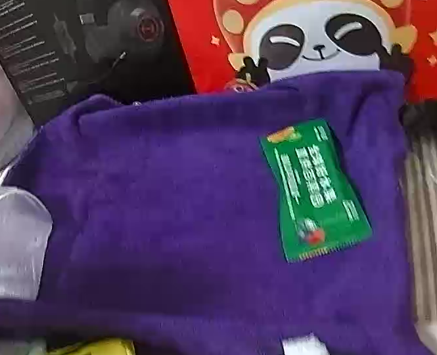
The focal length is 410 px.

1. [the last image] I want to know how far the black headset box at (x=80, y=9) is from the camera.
0.335 meters
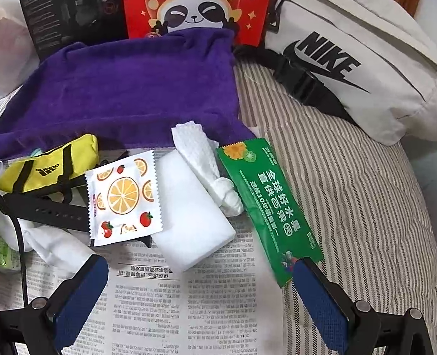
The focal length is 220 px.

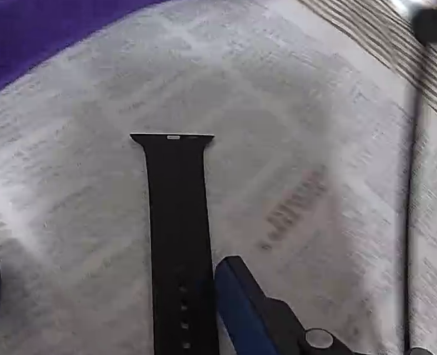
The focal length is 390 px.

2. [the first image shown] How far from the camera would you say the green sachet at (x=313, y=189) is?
0.271 meters
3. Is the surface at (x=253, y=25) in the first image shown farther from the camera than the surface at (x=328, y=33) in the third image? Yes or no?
yes
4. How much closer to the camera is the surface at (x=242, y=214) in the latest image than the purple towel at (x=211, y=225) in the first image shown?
0.142 meters
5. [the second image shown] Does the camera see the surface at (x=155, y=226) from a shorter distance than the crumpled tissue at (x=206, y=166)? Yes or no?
yes
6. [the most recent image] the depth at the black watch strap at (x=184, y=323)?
0.115 meters
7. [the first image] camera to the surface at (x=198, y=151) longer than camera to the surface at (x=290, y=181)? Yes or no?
yes
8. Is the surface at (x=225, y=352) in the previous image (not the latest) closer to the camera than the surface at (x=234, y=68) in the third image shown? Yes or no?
yes
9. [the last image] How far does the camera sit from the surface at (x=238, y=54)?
0.182 meters
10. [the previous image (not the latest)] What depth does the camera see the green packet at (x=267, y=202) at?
0.176 meters
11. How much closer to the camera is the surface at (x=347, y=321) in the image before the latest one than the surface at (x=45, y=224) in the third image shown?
0.065 meters
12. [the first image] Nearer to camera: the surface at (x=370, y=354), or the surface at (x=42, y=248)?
the surface at (x=370, y=354)
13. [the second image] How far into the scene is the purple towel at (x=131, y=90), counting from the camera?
0.264 meters
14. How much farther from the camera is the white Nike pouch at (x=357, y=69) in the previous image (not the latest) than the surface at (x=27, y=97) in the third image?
0.078 meters
